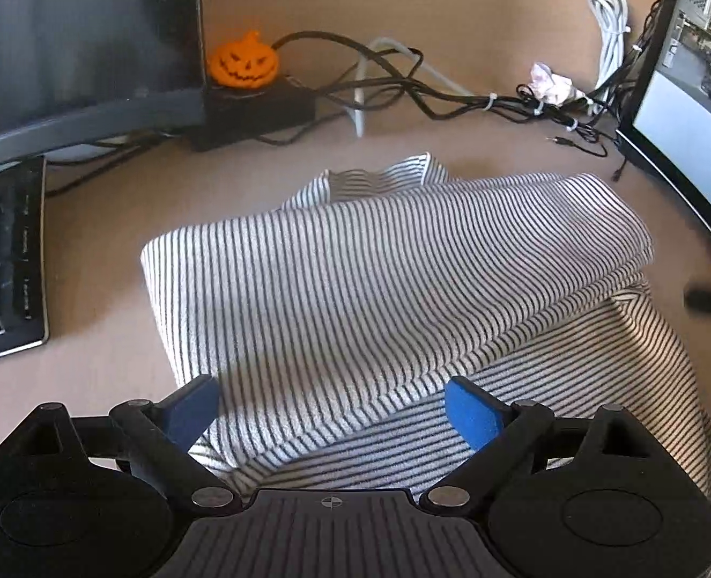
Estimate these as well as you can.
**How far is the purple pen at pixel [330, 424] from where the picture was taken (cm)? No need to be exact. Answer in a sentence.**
I can't see the purple pen here.

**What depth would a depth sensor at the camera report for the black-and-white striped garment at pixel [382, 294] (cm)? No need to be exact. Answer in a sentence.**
It's roughly 18 centimetres from the lens.

